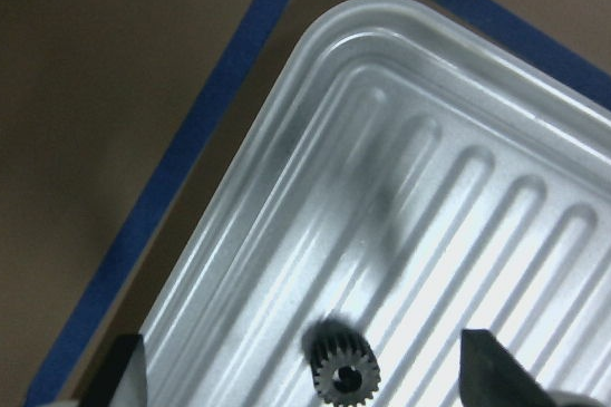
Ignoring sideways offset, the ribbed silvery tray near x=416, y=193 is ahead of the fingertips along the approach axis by 1.3 cm.
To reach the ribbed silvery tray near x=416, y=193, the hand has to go right.
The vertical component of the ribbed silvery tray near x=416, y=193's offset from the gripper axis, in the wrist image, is 4.5 cm up.
